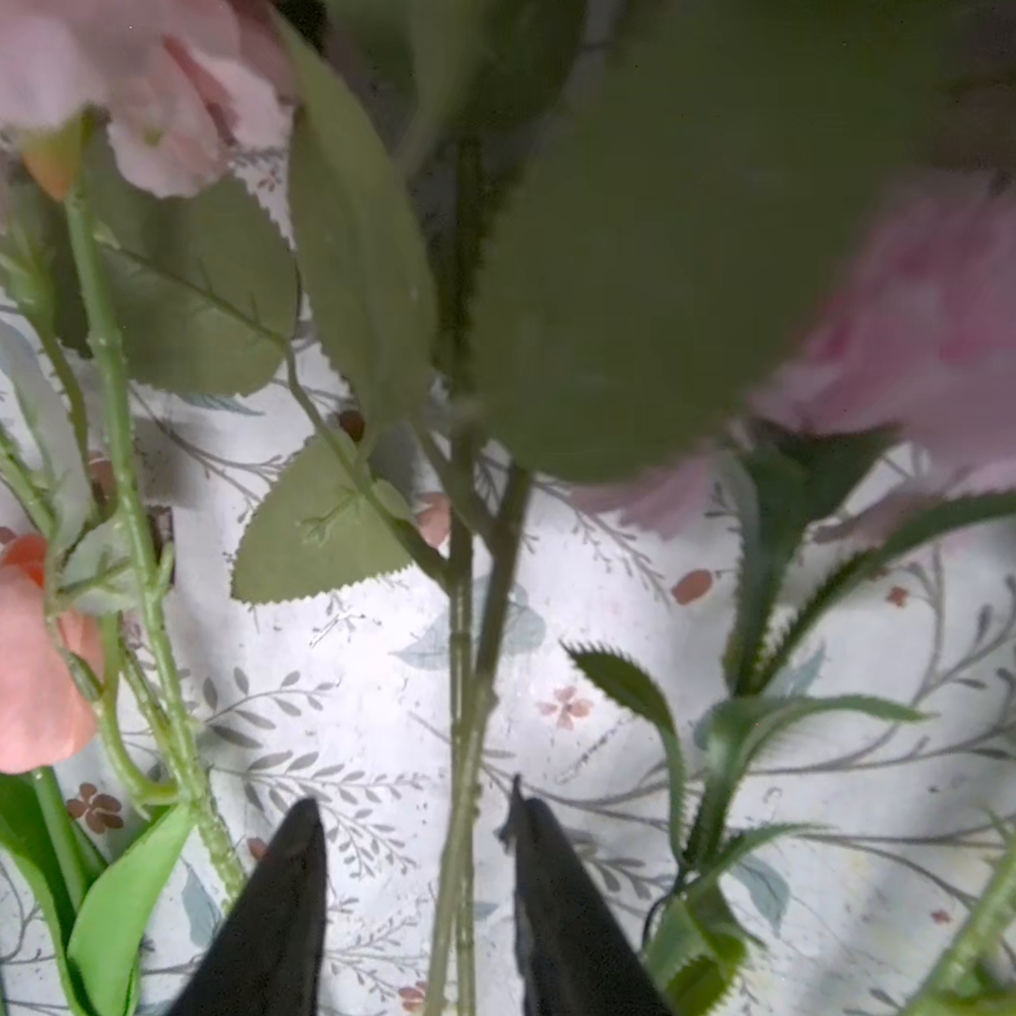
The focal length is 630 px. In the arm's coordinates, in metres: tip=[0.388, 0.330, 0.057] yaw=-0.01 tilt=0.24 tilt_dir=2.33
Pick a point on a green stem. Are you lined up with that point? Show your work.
Green stem: at (461, 704)
Spot straight below the gripper: (464, 672)
Error right in the image ≈ -0.001 m
Error up in the image ≈ -0.008 m
Image right, in the arm's axes = (cos(yaw), sin(yaw)) = (cos(-0.01), sin(-0.01)) = (1.000, -0.010)
Image up, in the arm's axes = (-sin(yaw), cos(yaw)) = (0.010, 1.000)
Move = error right × image right + error up × image up = -0.001 × (1.000, -0.010) + (-0.008) × (0.010, 1.000) = (-0.001, -0.008) m
Goal = tip + move = (0.388, 0.330) + (-0.001, -0.008) = (0.387, 0.322) m
Length of the move = √((-0.001)² + (-0.008)²) = 0.008 m
Lined up (within 0.02 m)? 0.008 < 0.02, so yes
